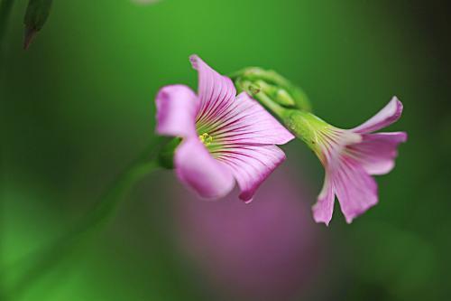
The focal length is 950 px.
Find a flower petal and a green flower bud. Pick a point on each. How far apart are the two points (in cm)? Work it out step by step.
Flower petal: at (248, 125), depth: about 13.3 cm
Green flower bud: at (271, 87), depth: about 14.2 cm
Offset across the image: about 0.7 cm
Depth offset = 14.2 - 13.3 = 0.9 cm
Total distance = sqrt(offset across the image^2 + depth offset^2) = sqrt(0.7^2 + 0.9^2) = 1.1 cm
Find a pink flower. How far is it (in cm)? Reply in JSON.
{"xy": [219, 135], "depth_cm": 13.8}
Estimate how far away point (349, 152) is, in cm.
13.1
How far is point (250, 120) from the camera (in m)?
0.132
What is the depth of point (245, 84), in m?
0.142
